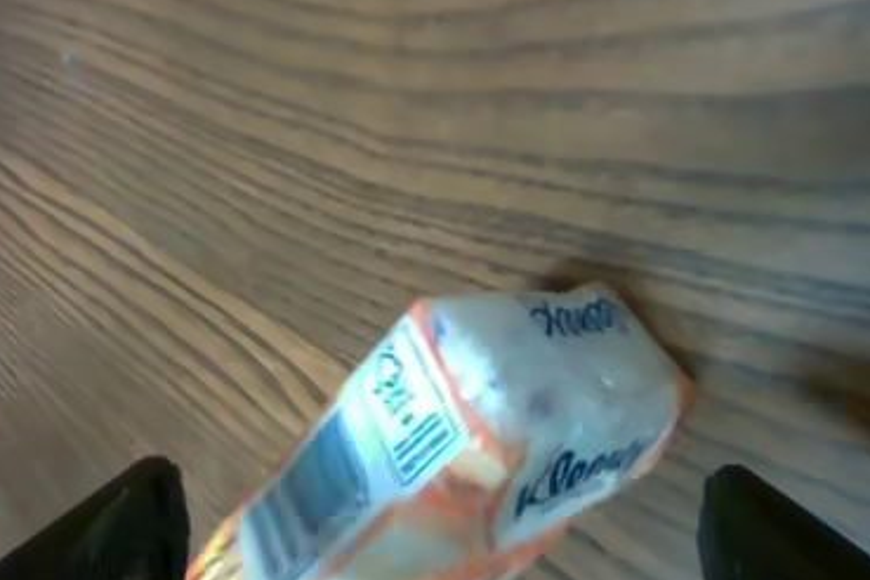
[request] What move in the gripper's own frame would carry the fingertips to the orange-and-white tissue pack at (508, 404) (meters)?
[reply] 0.006 meters right; 0.014 meters up; 0.002 meters forward.
[request] Is the arm lined up on the barcode at (314, 498), give or take 0.0096 meters? (Y/N)
[reply] N.
